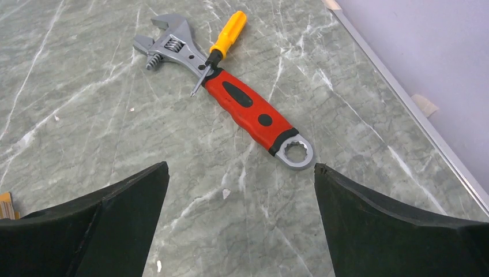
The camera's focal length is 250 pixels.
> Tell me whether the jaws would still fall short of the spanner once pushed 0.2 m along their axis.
No
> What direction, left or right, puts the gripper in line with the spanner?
Right
